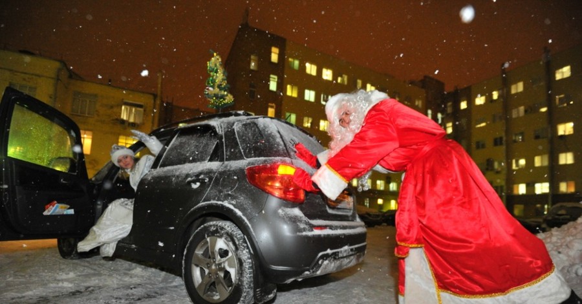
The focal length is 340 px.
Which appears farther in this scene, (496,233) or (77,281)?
(77,281)

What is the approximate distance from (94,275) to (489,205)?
413 centimetres

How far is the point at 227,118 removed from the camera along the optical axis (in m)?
3.51

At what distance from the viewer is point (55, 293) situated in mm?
3291

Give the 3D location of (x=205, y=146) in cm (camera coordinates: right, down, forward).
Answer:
(-88, -6, 353)

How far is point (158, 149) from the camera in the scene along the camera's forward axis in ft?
14.9

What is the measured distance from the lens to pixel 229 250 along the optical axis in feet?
9.36

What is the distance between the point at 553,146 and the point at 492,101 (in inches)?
400

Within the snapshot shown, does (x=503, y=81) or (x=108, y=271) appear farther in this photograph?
(x=503, y=81)

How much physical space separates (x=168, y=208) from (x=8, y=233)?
5.96 ft

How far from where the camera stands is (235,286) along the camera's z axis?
2738 millimetres

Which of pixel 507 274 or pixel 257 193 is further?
pixel 257 193

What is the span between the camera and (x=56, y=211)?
404cm

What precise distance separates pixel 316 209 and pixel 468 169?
1.34 metres

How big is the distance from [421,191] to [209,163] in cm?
199

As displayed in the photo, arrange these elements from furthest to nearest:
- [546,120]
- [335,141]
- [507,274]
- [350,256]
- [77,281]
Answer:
[546,120] > [77,281] > [350,256] > [335,141] > [507,274]

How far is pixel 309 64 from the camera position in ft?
120

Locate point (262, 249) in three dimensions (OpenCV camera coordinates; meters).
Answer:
(-0.22, 0.77, 2.67)

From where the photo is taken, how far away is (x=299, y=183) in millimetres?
2406

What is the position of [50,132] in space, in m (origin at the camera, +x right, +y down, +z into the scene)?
(-3.01, -0.25, 4.29)

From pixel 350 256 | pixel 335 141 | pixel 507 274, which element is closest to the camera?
pixel 507 274

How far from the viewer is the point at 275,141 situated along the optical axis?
3037mm

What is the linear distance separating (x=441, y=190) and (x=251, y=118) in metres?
1.87
